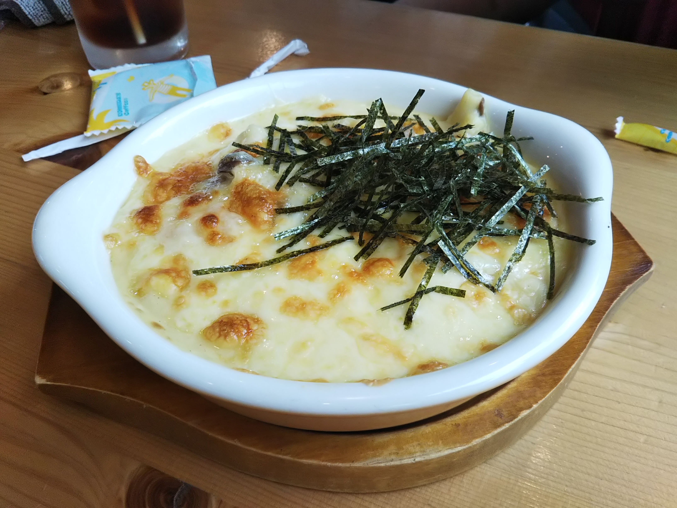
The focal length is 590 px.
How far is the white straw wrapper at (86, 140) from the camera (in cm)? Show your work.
Edges: (29, 160), (306, 44)
True span ≈ 17.5 cm
Span in the image = √((306 - 29)² + (160 - 44)²) = 300 px
Distance = focal length · true span / span in the image = 590 · 17.5 / 300 = 34.4 cm
